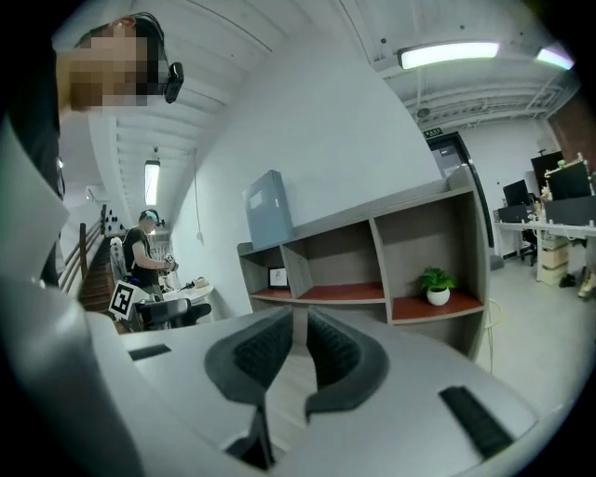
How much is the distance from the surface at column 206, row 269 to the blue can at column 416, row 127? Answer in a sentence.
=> I'd need a view that shows the blue can, and this one doesn't.
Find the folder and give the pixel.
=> column 268, row 210
